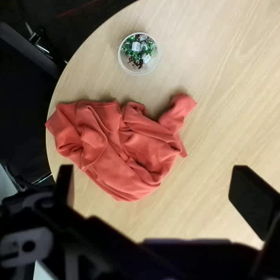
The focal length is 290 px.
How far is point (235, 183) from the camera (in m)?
0.155
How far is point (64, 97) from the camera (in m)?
0.816
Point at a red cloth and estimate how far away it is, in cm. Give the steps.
Pixel: (118, 146)
Edge pixels: (60, 154), (183, 145)
Size in the image = √((183 − 60)² + (154 − 145)²) = 123 px
Physical size ≈ 34.6 cm
Depth = focal length × physical size / size in the image = 290 × 34.6 / 123 = 81.6 cm
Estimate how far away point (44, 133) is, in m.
1.172
